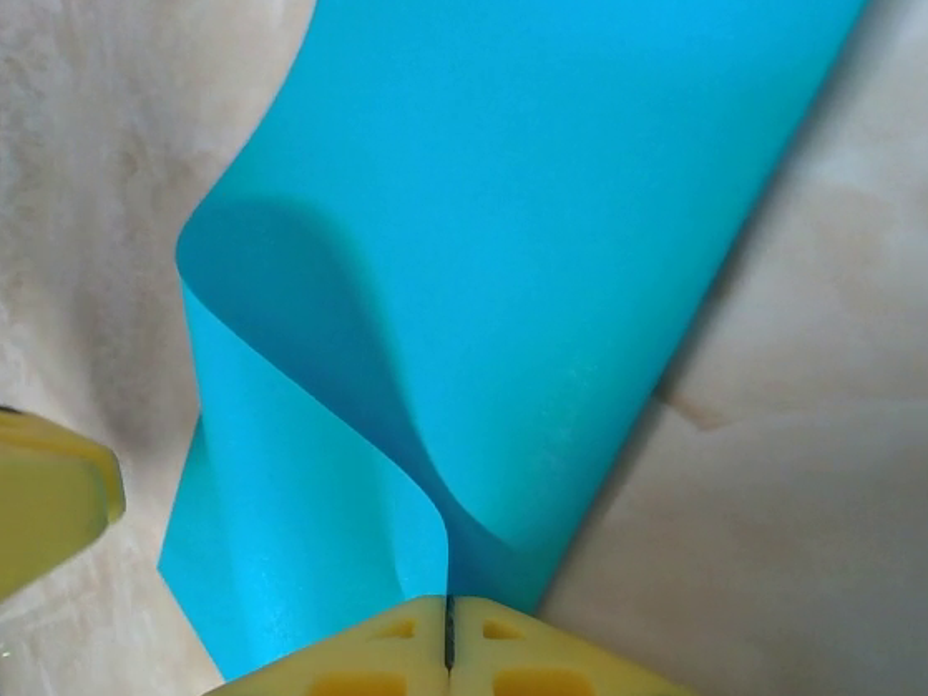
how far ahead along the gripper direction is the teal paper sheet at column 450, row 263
2.4 cm
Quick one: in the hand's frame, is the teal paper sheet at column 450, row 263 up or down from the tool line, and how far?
up by 4.7 cm
